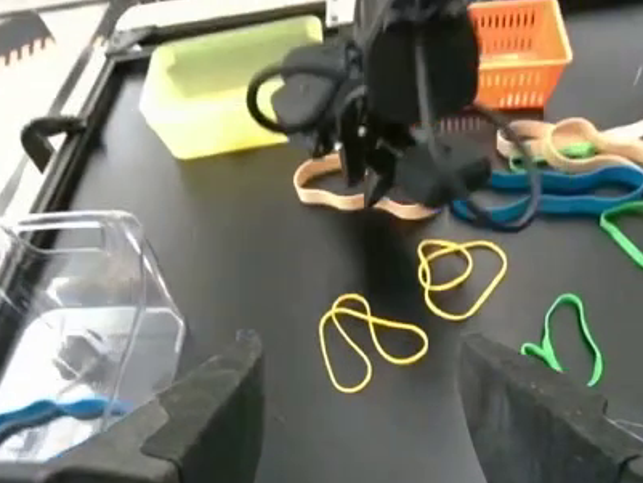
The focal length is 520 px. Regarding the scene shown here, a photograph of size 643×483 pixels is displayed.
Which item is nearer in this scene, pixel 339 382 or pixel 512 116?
pixel 339 382

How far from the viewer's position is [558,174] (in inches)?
17.44

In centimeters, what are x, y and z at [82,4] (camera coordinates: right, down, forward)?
(-139.9, -138.6, 306.6)

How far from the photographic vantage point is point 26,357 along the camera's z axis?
421 mm

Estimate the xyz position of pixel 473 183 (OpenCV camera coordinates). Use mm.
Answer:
(101, -38, 348)

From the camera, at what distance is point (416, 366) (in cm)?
36.4

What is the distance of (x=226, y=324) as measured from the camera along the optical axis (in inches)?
16.26

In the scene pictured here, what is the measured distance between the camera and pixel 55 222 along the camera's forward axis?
0.373 meters

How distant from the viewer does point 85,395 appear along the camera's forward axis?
0.390m

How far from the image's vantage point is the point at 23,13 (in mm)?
3124

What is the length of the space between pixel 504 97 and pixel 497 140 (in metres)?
0.052

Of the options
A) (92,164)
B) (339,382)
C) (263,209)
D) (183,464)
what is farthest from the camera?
(92,164)

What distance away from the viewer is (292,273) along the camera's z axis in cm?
43.5

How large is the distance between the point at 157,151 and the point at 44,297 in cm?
19.8

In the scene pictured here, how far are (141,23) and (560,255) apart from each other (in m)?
0.636

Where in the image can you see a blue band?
(21, 422)

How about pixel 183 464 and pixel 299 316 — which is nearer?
pixel 183 464

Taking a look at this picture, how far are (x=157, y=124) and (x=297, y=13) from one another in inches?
11.40
